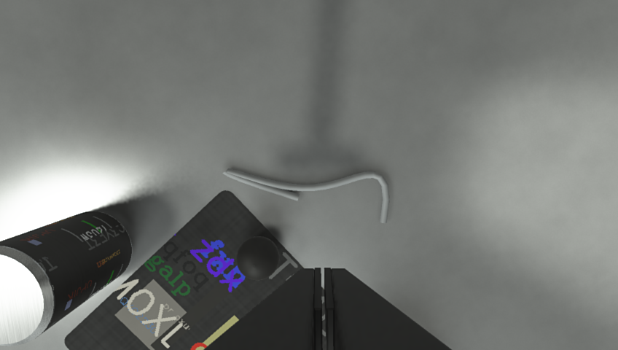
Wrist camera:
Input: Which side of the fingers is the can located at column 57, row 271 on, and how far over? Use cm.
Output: left: 18.8
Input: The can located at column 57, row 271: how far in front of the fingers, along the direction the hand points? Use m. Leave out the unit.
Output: 0.114
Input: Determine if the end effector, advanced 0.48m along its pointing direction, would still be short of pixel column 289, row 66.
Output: No.
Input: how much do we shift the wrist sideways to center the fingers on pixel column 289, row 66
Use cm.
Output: left: 2.8
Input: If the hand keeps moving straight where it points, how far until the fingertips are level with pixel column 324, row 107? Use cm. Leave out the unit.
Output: 21.0
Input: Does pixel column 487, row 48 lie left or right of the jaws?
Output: right
